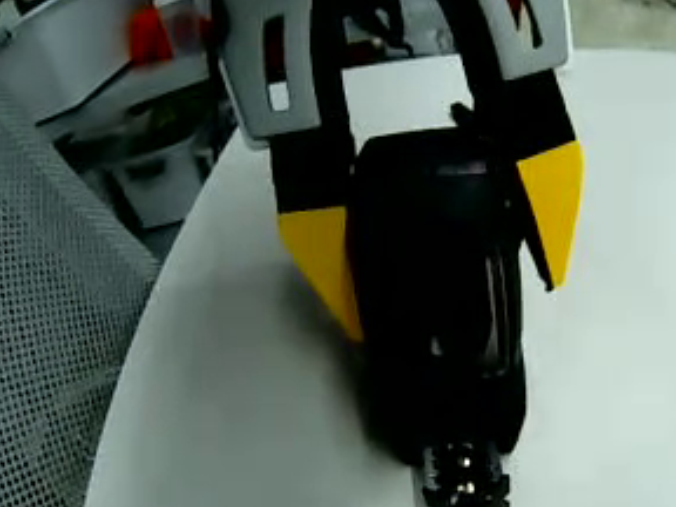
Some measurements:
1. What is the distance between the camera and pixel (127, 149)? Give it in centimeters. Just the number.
150
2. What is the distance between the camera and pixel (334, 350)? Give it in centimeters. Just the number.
20
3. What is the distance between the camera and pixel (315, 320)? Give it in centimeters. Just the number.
21
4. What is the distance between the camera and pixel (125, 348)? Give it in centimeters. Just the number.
27
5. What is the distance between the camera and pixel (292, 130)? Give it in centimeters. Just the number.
15
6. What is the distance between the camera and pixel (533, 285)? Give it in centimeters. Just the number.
20
